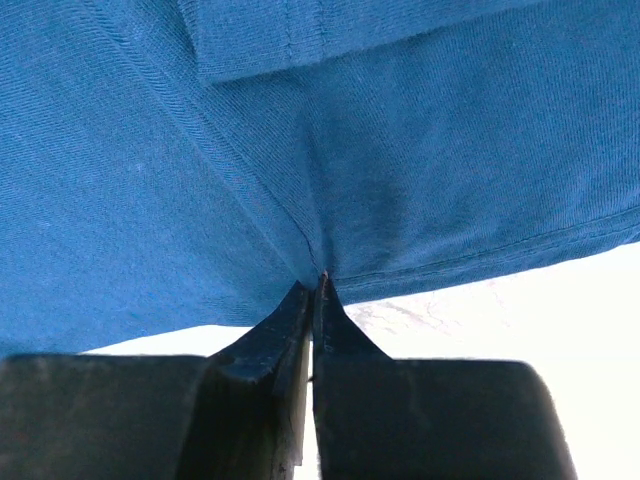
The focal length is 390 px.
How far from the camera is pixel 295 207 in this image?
0.125 m

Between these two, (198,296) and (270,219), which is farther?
(198,296)

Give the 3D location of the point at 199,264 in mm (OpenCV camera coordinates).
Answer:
(-46, 10, 142)

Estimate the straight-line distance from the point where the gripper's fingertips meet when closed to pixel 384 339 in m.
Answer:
0.054

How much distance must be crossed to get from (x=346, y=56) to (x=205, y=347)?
14.0 cm

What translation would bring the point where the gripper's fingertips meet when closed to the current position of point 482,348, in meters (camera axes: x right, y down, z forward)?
(0.082, 0.036, 0.044)

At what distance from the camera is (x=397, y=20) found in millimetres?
83

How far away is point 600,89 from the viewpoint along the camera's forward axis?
10.2 centimetres

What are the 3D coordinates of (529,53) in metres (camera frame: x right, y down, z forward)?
(0.050, -0.046, 0.096)

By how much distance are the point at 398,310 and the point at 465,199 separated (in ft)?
0.203

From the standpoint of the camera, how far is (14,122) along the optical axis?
4.08 inches

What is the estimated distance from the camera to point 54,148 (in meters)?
0.110

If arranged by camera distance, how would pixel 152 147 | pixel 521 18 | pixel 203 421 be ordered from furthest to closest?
pixel 152 147, pixel 521 18, pixel 203 421

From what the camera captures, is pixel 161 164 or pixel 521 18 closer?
pixel 521 18

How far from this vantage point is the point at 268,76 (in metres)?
0.097

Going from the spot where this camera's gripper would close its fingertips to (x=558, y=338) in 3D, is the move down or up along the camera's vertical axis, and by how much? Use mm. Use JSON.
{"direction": "down", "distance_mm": 31}

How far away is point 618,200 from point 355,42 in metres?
0.099

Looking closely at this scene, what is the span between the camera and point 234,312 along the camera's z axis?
0.158 meters

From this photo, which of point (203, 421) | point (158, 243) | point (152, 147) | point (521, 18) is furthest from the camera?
point (158, 243)

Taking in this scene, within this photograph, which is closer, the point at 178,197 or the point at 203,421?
the point at 203,421

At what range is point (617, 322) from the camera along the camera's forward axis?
0.611 ft

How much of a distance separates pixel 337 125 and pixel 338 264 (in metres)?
0.054

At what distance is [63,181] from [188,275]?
0.050 m

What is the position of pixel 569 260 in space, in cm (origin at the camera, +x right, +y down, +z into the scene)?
(8.7, 0.8, 14.1)

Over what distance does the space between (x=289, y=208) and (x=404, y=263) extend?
0.159ft

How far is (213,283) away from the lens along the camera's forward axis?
148 mm

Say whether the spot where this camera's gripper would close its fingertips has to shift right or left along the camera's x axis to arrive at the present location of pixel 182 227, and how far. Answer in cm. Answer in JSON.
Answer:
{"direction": "left", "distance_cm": 4.3}
